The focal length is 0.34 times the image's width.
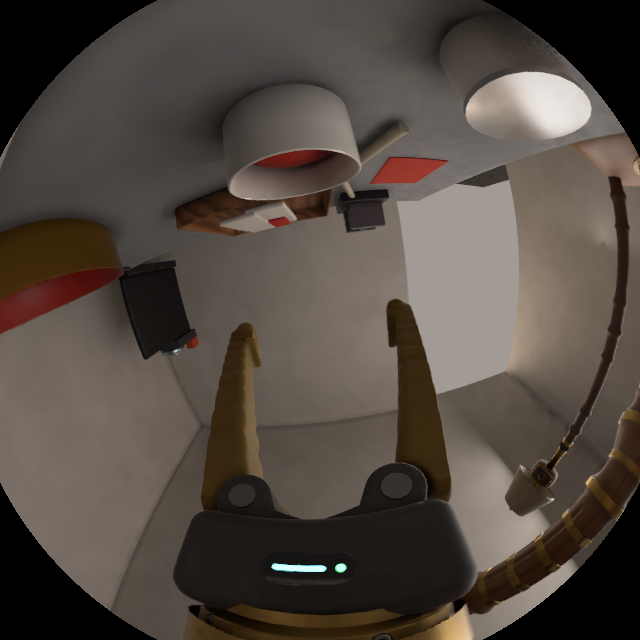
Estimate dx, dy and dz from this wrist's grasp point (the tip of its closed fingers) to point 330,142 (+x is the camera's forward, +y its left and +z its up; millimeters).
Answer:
(-111, -6, 140)

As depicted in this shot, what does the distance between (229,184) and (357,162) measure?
11.4 centimetres

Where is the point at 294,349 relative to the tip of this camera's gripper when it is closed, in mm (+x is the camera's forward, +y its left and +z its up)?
(1405, 197, -217)

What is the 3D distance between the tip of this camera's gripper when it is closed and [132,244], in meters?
0.575

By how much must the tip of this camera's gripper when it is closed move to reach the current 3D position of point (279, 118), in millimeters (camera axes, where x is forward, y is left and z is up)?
(-126, 31, 156)

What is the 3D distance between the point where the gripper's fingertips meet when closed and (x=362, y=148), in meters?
0.268

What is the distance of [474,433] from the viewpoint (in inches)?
50.27

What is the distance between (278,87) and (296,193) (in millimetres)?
143

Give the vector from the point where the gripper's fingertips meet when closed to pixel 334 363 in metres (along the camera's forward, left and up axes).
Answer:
(1.440, -0.112, -0.333)

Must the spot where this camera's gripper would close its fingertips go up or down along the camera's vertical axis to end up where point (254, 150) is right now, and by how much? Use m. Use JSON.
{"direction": "up", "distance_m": 0.132}

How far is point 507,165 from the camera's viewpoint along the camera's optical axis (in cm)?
112.0

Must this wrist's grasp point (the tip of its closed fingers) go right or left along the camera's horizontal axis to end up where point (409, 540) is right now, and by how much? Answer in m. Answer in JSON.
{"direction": "right", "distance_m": 0.017}

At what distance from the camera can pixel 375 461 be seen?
1338 millimetres

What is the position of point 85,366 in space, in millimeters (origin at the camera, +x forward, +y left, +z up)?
(776, 1512, -300)

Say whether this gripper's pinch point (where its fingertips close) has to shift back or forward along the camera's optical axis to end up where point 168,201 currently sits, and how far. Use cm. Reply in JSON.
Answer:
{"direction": "forward", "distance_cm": 3.5}

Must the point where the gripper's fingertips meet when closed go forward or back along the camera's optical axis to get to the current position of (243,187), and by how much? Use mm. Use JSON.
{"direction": "back", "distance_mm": 37}

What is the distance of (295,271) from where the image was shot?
146.2 cm

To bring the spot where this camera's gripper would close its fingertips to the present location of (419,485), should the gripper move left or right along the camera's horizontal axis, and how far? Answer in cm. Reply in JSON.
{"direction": "right", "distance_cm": 2.6}

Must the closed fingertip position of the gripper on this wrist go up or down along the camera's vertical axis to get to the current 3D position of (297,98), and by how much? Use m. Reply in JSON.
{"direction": "up", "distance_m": 0.178}

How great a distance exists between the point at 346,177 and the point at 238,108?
5.35 inches
